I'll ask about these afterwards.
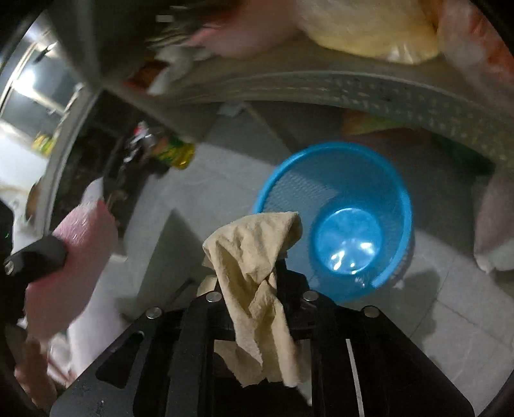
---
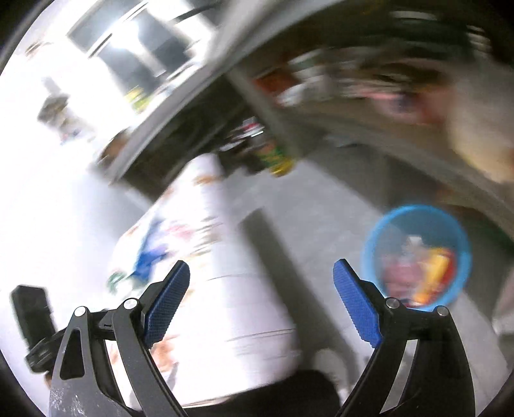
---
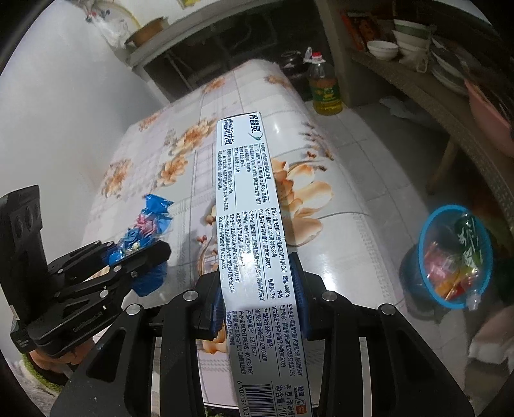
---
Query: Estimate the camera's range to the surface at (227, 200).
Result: 0.104m
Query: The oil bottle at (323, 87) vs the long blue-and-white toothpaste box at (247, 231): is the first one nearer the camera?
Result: No
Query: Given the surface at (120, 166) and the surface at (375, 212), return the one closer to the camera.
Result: The surface at (120, 166)
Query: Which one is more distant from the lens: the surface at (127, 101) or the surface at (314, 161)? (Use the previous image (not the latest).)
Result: The surface at (127, 101)
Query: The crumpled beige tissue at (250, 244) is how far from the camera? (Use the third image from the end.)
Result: 0.101m
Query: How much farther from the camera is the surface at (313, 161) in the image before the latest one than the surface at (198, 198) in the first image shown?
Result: 0.202m
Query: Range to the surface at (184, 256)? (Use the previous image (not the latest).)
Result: 0.311m
